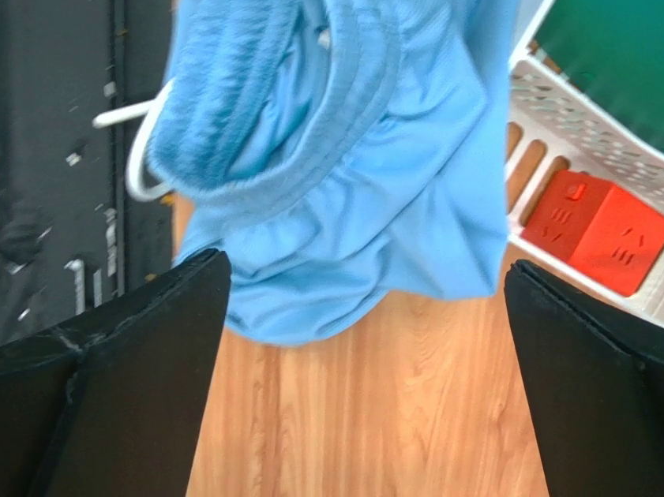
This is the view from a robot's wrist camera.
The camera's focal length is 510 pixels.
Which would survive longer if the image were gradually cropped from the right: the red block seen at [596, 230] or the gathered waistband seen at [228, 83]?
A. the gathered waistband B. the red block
A
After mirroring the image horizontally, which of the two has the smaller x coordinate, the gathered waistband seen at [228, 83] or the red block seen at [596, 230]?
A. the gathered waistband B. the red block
B
